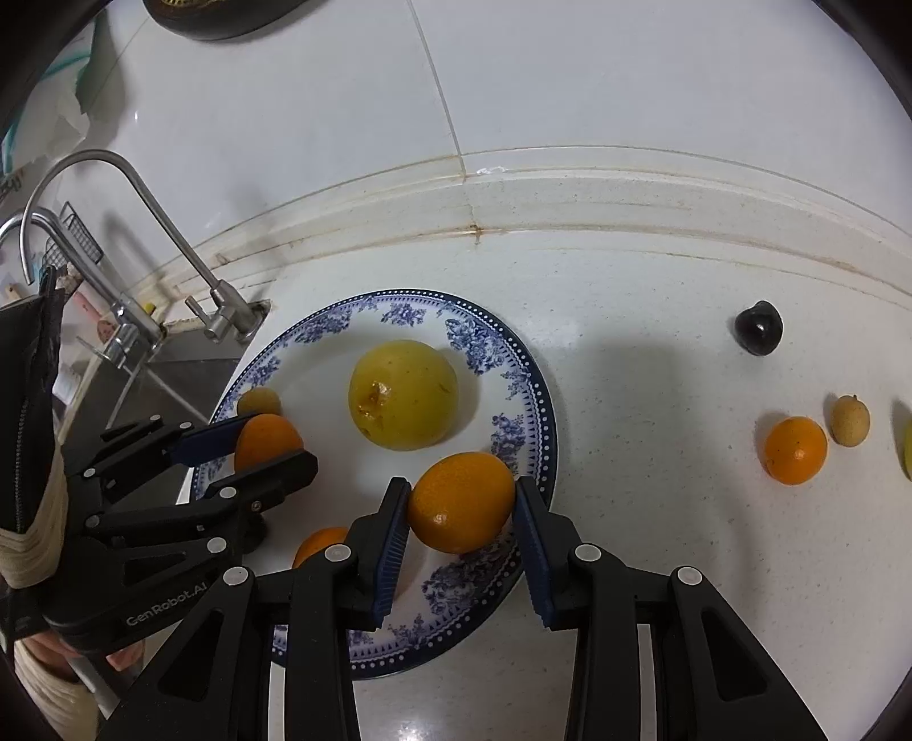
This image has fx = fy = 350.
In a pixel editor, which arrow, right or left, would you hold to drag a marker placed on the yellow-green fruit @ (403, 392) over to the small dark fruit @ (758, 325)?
right
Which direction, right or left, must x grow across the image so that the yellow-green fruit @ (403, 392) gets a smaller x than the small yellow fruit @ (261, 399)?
left
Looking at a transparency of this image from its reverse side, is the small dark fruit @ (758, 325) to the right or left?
left
